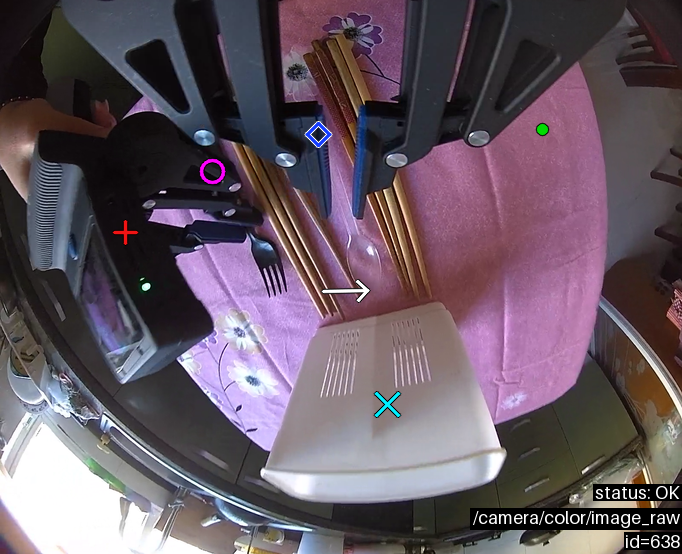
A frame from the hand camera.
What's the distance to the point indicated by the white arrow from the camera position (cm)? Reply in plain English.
Somewhere near 23.8 cm.
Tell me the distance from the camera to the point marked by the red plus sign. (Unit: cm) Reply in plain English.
Looks like 7.0 cm.
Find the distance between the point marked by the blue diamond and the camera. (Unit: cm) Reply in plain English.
Close to 7.3 cm.
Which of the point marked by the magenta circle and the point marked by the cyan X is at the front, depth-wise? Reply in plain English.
The point marked by the magenta circle, I think.
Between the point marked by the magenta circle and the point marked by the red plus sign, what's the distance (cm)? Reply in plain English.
Estimated: 6.7 cm.
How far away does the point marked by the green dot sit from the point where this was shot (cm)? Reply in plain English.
It's roughly 15.2 cm from the lens.
